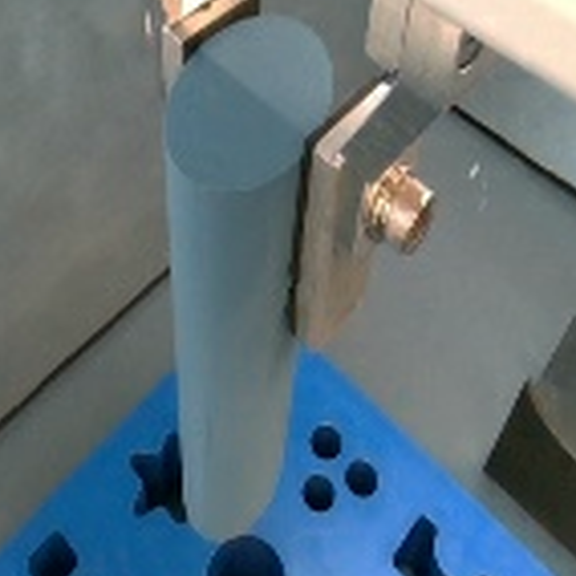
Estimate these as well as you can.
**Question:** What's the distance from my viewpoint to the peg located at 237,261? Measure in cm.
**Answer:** 12.0 cm

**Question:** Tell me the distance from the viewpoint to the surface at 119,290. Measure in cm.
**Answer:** 47.2 cm

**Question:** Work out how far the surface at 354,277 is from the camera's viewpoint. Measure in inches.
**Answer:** 5.4 in

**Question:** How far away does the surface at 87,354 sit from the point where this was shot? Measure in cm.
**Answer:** 45.3 cm

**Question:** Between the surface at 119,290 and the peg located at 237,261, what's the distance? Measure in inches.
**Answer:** 14.6 in

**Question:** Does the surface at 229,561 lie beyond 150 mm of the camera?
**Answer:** yes

